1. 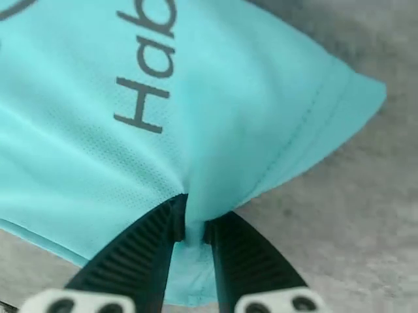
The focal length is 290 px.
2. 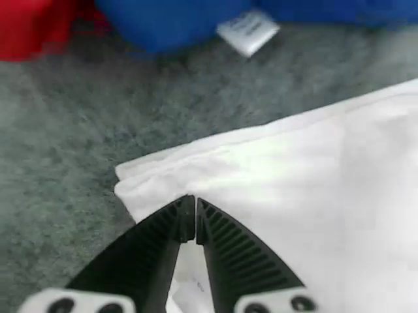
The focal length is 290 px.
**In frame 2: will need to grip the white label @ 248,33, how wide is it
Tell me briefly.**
Roughly 1.7 centimetres.

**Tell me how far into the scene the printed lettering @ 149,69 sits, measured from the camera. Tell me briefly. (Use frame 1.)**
Close to 11.1 centimetres.

